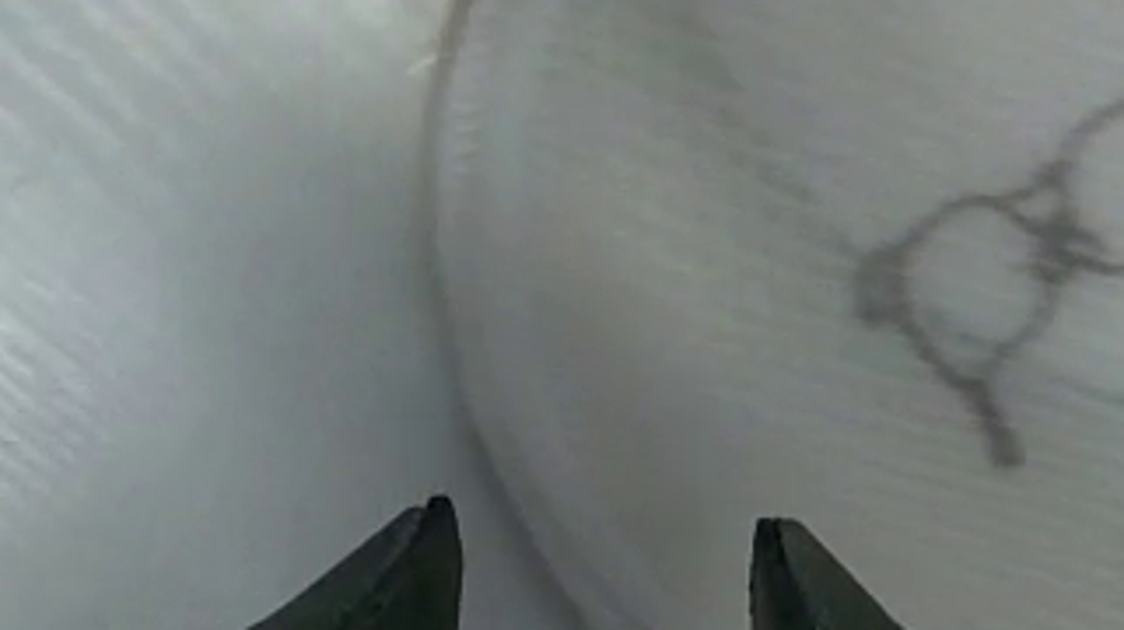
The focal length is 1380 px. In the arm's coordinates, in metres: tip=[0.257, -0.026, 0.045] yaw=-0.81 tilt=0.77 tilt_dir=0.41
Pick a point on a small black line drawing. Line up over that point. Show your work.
Small black line drawing: pixel (1038, 215)
Spot straight below the gripper: (526, 462)
Offset right in the picture ≈ 0.066 m
Offset up in the picture ≈ 0.034 m
Picture right, in the arm's axes = (cos(yaw), sin(yaw)) = (cos(-0.81), sin(-0.81)) = (0.689, -0.724)
Picture up, in the arm's axes = (-sin(yaw), cos(yaw)) = (0.724, 0.689)
Move = offset right × picture right + offset up × picture up = 0.066 × (0.689, -0.724) + 0.034 × (0.724, 0.689) = (0.070, -0.024) m
Target = tip + move = (0.257, -0.026) + (0.070, -0.024) = (0.327, -0.050) m
Distance to move = √(0.070² + (-0.024)²) = 0.074 m
Lined up before moving (within 0.02 m)? 0.074 ≥ 0.02, so no
